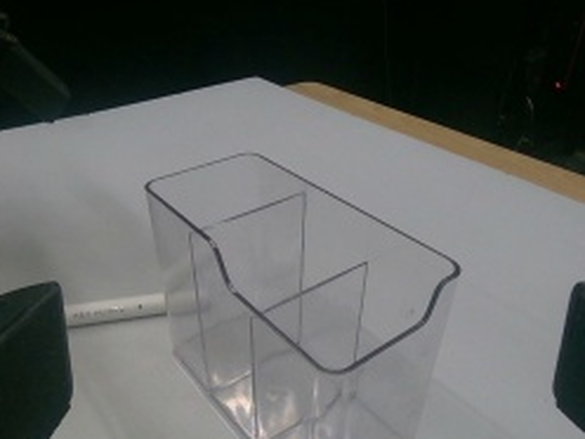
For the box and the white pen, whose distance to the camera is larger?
the white pen
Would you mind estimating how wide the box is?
150 millimeters
